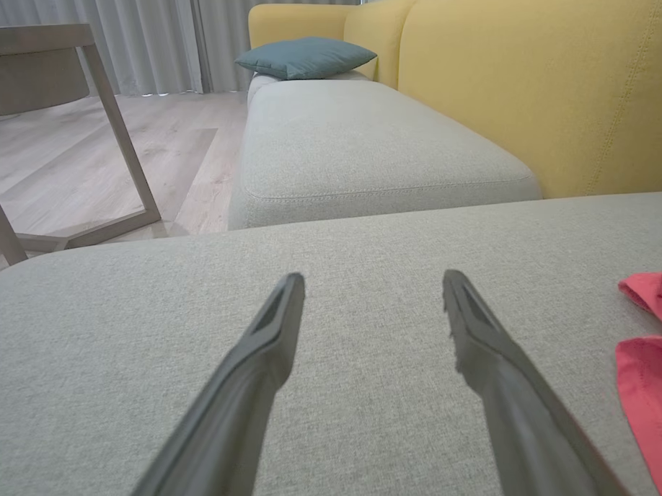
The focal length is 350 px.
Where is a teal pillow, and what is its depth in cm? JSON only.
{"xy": [305, 58], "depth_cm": 147.5}
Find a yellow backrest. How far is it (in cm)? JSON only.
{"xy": [597, 69], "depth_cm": 56.1}
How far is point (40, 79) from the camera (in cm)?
69.1
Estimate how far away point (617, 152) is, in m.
0.58
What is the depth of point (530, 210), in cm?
42.0
